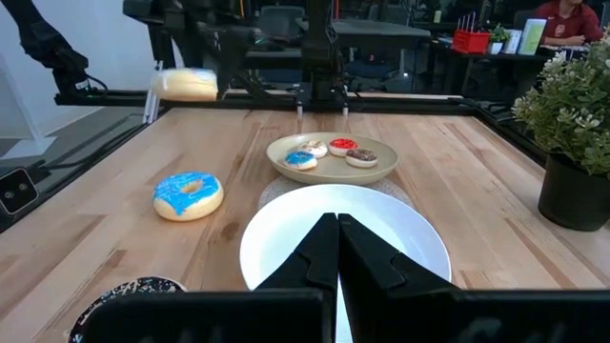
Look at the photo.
Prompt: Farther from the gripper's fingertips: the dark sprinkled donut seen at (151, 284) or the potted plant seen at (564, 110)?
A) the dark sprinkled donut
B) the potted plant
Response: B

Prompt: What should the robot do to move the beige plate seen at (337, 167) to where the dark sprinkled donut seen at (151, 284) is? Give the distances along the camera's left/right, up/down and forward/back.
A) right by 169 mm; down by 98 mm; back by 229 mm
B) left by 169 mm; up by 98 mm; back by 229 mm
C) right by 169 mm; up by 98 mm; back by 229 mm
D) left by 169 mm; down by 98 mm; back by 229 mm
Response: D

